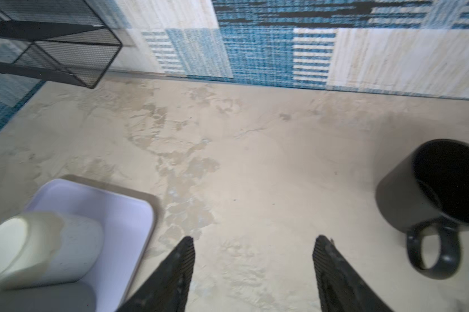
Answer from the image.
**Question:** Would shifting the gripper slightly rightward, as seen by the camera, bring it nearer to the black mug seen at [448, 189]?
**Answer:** yes

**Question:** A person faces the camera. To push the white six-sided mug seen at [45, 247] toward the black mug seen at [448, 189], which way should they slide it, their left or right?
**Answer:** left

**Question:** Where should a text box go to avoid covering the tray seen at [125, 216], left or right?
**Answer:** right

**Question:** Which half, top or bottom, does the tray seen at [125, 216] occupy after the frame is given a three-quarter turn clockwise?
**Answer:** bottom

